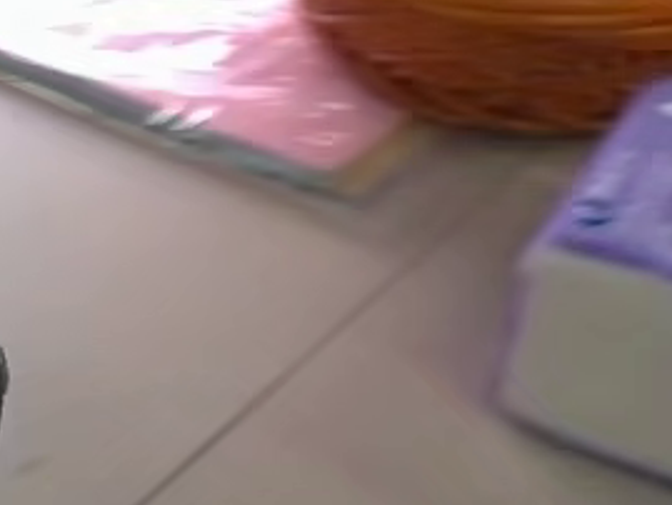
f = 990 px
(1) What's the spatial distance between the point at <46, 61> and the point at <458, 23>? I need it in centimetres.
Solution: Looks like 18.7 cm.
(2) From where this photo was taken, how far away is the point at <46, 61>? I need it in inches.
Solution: Roughly 17.2 in.
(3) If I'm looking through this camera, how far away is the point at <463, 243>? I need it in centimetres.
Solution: Close to 35.1 cm.
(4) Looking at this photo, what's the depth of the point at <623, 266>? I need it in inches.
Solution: Estimated at 9.8 in.
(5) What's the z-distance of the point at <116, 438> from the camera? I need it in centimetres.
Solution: Roughly 26.2 cm.
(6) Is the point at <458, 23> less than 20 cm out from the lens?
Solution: nope
